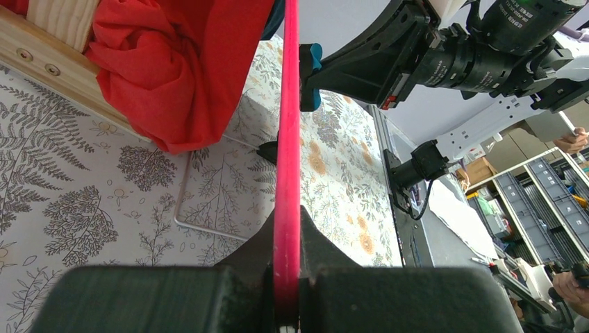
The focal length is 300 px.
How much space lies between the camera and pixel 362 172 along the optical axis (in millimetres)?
687

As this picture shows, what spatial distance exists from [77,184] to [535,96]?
0.687 meters

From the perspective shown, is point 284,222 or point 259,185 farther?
point 259,185

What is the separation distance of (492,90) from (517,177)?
14.275ft

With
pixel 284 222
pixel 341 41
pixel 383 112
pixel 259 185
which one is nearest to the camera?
pixel 284 222

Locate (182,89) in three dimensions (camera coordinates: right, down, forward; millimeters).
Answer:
(-113, -79, 296)

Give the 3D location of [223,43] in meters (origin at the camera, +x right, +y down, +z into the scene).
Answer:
(-0.076, -0.132, 0.313)

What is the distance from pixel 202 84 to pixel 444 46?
25.4cm

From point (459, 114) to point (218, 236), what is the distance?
0.951 meters

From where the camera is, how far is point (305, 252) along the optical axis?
0.085 metres

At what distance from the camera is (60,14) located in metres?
0.264

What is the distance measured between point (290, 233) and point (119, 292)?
5.0cm

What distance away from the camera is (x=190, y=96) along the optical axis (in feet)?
1.025

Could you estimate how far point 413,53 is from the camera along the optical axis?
0.943 feet

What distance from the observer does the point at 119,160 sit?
314 mm

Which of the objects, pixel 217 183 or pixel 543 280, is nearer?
pixel 217 183

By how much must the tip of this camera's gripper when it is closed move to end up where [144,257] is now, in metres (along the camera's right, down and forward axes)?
(-0.141, 0.064, 0.133)

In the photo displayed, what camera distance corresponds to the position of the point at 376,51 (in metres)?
0.283

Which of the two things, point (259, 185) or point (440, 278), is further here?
point (259, 185)

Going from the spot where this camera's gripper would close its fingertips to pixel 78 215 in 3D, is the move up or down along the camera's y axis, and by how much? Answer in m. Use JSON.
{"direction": "down", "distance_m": 0.022}

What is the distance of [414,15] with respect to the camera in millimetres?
256

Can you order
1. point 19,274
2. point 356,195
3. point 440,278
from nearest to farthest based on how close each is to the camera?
1. point 440,278
2. point 19,274
3. point 356,195

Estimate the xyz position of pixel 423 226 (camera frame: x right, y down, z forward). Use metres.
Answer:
(0.324, 0.147, 0.757)

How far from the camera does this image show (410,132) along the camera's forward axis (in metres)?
1.063

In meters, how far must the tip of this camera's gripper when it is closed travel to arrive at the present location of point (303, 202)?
0.337

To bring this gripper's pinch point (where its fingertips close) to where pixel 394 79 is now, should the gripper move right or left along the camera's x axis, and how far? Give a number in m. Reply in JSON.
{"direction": "right", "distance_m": 0.101}

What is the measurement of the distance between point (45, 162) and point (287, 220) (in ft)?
0.960
